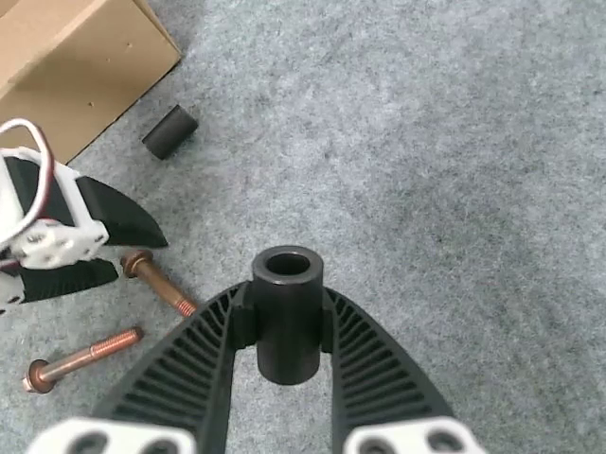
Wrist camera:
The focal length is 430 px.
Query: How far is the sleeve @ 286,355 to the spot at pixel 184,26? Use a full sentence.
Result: The Euclidean distance from the sleeve @ 286,355 to the spot at pixel 184,26 measures 0.285 m.
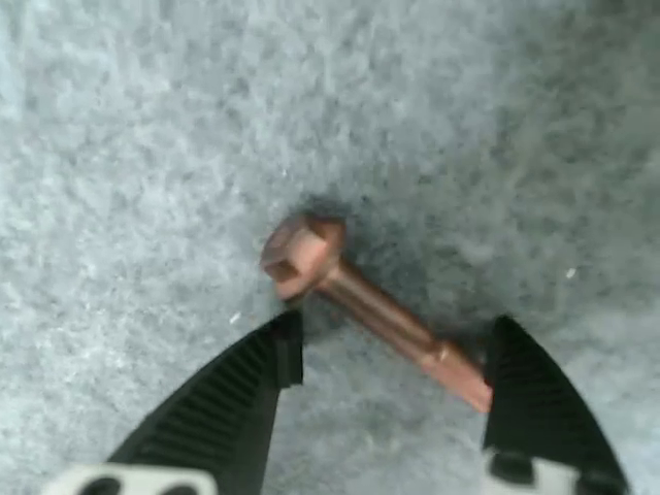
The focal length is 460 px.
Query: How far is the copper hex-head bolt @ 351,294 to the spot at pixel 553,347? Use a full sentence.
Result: The Euclidean distance from the copper hex-head bolt @ 351,294 to the spot at pixel 553,347 measures 0.054 m.
